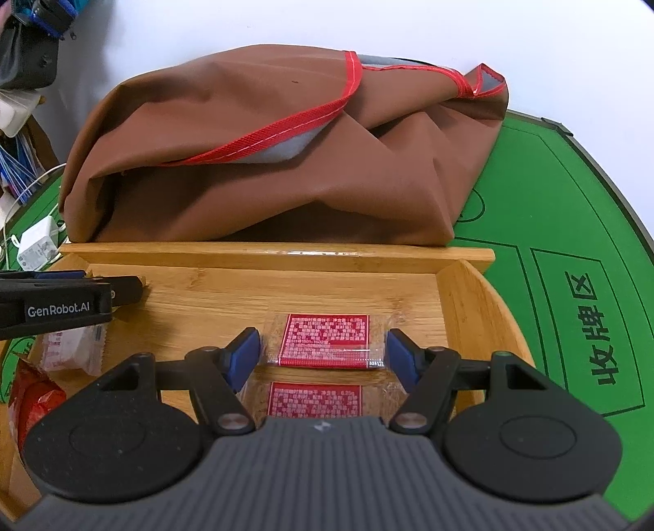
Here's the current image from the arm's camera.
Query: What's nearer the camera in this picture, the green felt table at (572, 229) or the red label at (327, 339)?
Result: red label
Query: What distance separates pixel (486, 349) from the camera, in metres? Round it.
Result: 0.14
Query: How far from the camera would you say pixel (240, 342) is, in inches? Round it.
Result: 4
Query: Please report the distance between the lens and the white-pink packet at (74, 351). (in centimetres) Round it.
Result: 15
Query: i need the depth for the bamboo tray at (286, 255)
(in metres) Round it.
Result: 0.20
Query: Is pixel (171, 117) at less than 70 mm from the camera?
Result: no
